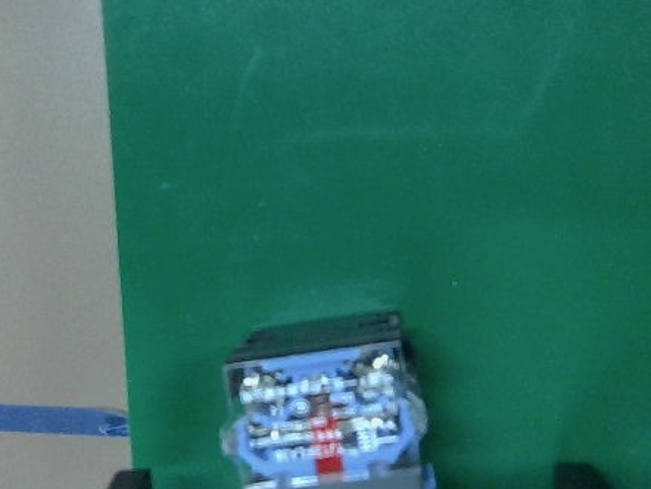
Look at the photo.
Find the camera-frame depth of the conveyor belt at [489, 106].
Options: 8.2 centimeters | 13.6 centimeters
13.6 centimeters
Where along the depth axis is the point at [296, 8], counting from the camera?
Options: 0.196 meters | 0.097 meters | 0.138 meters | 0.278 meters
0.138 meters
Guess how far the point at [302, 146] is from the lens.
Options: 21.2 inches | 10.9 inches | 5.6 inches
5.6 inches
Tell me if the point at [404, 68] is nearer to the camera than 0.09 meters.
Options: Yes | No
No
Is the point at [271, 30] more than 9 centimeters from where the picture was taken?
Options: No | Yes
Yes
